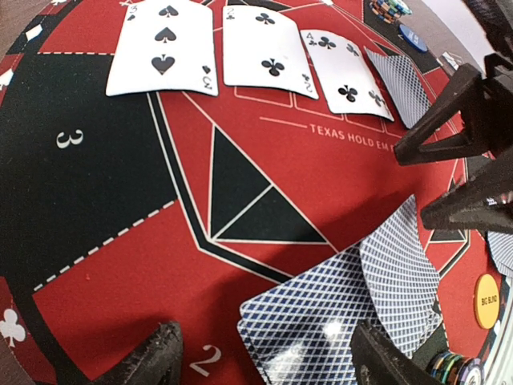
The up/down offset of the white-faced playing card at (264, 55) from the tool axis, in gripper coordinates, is 10 cm up.
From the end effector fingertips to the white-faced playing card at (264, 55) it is 16 cm.
